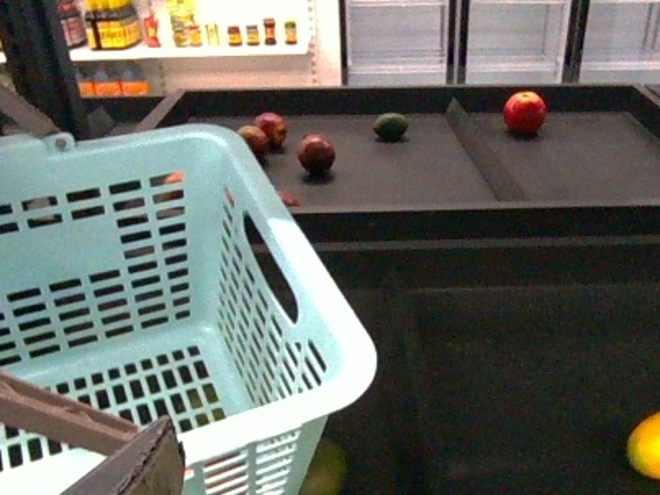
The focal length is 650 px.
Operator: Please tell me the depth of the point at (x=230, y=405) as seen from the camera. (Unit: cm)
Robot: 56.1 centimeters
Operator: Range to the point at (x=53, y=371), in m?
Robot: 0.575 meters
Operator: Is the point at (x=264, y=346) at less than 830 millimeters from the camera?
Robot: yes
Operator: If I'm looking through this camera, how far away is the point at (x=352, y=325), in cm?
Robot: 38.0 centimeters
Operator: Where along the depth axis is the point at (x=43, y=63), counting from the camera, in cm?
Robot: 60.8 centimeters
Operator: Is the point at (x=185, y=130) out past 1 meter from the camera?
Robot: no
